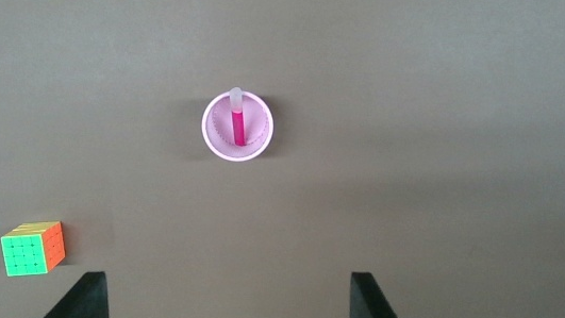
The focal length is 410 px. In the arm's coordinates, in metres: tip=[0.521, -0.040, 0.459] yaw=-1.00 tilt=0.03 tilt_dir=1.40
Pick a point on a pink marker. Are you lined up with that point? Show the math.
Pink marker: pixel (234, 95)
Where the gripper would land: (256, 163)
Gap right in the picture ≈ -0.021 m
Gap up in the picture ≈ 0.098 m
Picture right, in the arm's axes = (cos(yaw), sin(yaw)) = (cos(-1.00), sin(-1.00)) = (0.540, -0.841)
Picture up, in the arm's axes = (-sin(yaw), cos(yaw)) = (0.841, 0.540)
Move = gap right × picture right + gap up × picture up = -0.021 × (0.540, -0.841) + 0.098 × (0.841, 0.540) = (0.071, 0.071) m
Target = tip + move = (0.521, -0.040) + (0.071, 0.071) = (0.592, 0.031) m
Distance to move = √(0.071² + 0.071²) = 0.100 m
Lined up (within 0.02 m)? 0.100 ≥ 0.02, so no
